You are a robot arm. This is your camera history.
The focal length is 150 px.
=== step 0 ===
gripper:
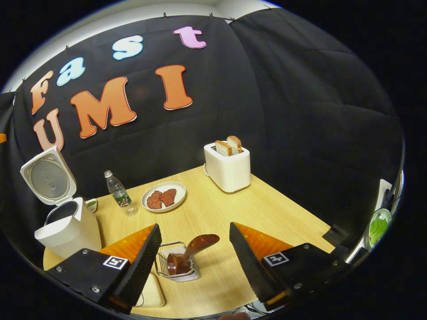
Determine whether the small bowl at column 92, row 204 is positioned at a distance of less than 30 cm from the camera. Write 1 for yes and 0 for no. 0
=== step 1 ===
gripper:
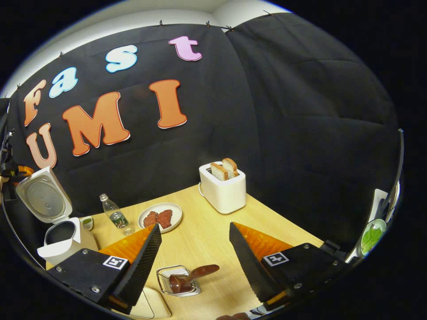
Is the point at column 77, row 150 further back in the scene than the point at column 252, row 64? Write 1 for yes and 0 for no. 0
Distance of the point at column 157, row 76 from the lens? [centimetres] 55.8 cm
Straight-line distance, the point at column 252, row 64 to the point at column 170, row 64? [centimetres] 52.4 cm
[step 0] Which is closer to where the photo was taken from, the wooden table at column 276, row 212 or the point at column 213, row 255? the point at column 213, row 255
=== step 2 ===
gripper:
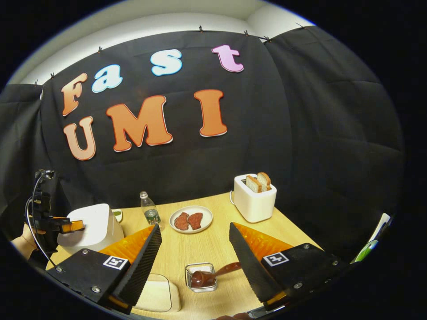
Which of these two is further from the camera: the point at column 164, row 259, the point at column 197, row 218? the point at column 197, row 218
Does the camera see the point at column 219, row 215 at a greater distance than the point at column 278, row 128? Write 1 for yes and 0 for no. 0
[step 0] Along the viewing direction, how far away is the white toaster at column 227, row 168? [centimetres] 46.9 cm
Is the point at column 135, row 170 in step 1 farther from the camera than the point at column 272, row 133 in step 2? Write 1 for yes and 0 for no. 0
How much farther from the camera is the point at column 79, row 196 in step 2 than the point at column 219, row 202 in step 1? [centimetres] 17.5 cm
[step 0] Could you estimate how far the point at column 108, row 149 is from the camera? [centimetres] 59.4 cm
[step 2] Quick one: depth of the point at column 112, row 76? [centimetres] 52.8 cm
